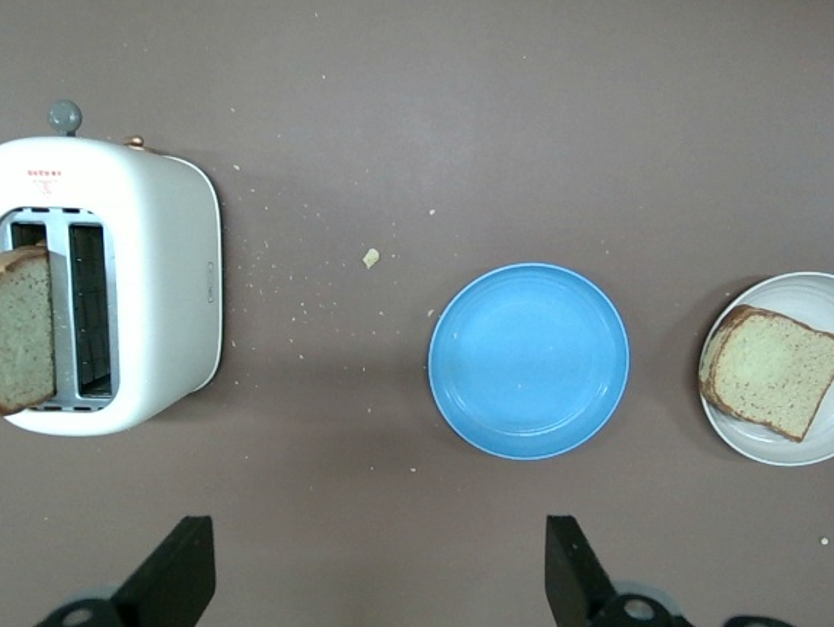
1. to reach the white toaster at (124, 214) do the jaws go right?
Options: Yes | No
No
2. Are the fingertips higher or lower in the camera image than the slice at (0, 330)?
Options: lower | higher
lower
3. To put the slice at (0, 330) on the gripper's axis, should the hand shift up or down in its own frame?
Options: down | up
up
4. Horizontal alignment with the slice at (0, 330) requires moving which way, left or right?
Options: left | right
left
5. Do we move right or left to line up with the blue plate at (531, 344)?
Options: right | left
right
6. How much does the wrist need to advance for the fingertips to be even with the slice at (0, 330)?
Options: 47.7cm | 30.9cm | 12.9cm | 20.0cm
20.0cm
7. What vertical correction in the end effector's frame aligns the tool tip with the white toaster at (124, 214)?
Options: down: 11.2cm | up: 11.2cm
up: 11.2cm
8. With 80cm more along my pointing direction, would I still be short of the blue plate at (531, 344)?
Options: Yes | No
No
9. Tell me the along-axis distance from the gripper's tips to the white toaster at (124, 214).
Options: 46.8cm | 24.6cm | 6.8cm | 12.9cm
24.6cm
